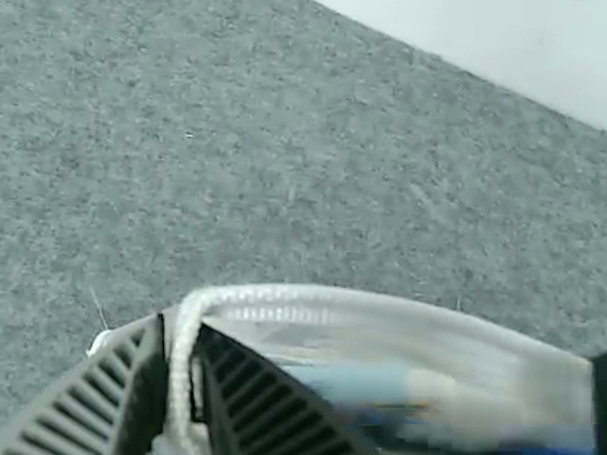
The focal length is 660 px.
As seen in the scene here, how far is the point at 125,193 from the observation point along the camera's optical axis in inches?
13.34

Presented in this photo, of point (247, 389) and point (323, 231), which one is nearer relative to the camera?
point (247, 389)

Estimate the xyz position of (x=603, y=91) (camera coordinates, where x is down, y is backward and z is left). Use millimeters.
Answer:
(-87, -458, -193)

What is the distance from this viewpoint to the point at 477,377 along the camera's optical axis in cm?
16.4

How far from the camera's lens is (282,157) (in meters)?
0.375

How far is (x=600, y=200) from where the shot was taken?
42.1 centimetres

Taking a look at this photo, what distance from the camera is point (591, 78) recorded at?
17.91 inches

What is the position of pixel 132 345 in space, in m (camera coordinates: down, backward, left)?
(0.022, -0.122, 0.032)

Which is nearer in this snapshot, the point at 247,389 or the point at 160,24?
the point at 247,389

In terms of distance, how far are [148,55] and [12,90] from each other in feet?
0.262

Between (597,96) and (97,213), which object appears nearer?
(97,213)

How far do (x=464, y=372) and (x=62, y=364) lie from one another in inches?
7.68

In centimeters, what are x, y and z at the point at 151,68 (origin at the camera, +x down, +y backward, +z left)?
(-9.2, -38.1, 8.8)

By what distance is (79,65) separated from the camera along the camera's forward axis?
0.368 m

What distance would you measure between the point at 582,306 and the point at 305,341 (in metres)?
0.263

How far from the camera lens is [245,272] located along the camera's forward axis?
336 mm

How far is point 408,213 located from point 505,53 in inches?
5.71

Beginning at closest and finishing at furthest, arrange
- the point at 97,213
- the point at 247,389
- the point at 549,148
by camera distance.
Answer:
the point at 247,389 → the point at 97,213 → the point at 549,148

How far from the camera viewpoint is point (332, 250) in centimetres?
35.5

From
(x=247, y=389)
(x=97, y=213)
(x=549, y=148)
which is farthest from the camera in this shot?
(x=549, y=148)

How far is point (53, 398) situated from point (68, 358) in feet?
0.664

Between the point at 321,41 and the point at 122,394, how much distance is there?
352mm

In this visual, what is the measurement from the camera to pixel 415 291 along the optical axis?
0.356 meters
